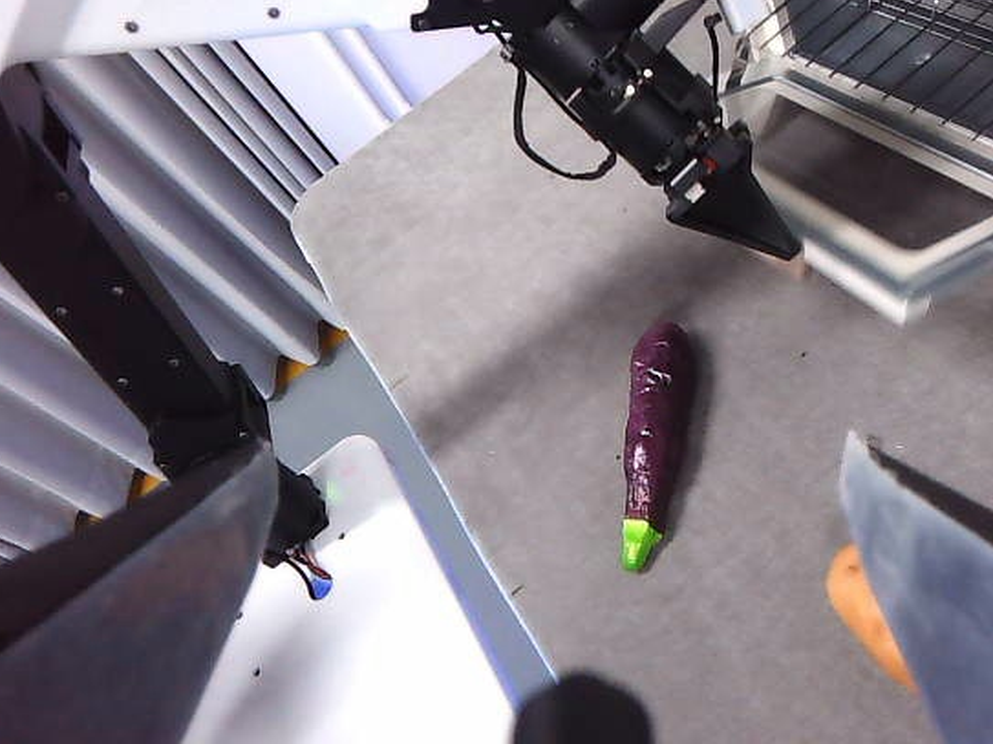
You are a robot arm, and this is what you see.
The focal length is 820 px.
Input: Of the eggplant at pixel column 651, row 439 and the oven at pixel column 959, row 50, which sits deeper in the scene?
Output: the oven
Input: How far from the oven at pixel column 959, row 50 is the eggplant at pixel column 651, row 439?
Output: 37.6 centimeters
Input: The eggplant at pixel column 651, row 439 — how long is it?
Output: 16.1 centimeters
